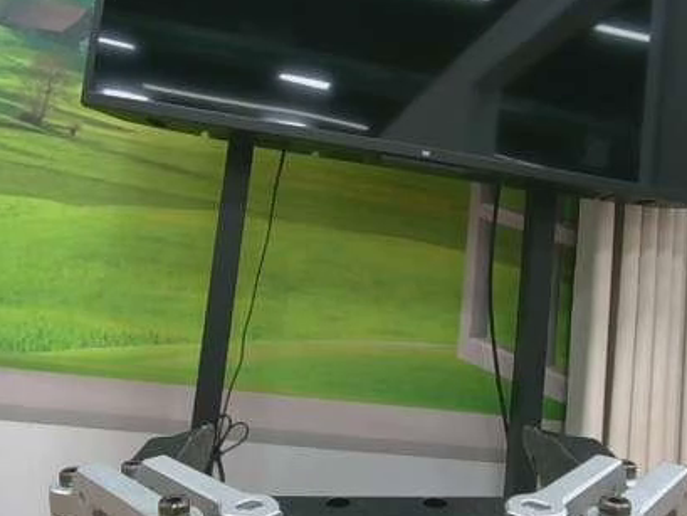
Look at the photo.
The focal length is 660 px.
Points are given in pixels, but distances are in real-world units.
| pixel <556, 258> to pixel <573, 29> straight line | 41.1 centimetres |
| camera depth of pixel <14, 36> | 114.6 centimetres |
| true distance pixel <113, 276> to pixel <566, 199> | 83.4 centimetres |
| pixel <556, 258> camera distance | 123.7 centimetres |
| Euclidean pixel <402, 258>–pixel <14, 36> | 77.8 centimetres |
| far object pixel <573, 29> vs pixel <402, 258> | pixel <402, 258> |
